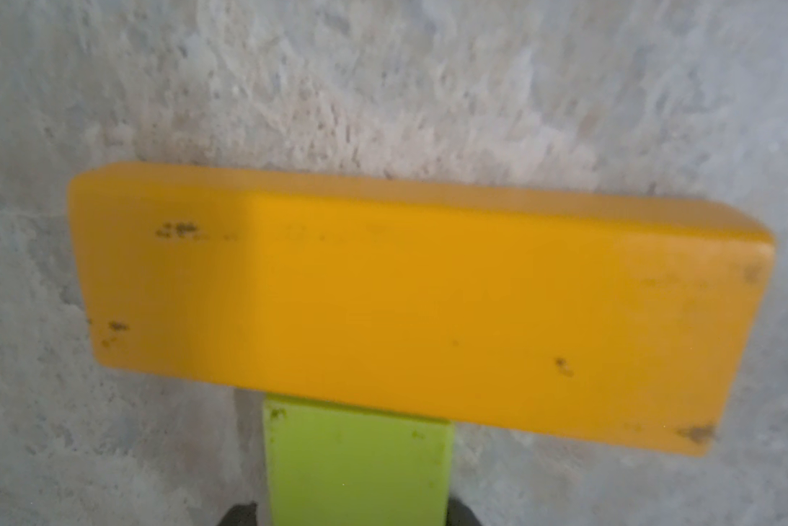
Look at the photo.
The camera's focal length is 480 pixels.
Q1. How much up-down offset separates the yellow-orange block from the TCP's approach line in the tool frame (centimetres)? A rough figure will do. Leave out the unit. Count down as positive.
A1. -5

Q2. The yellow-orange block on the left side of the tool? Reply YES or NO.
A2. NO

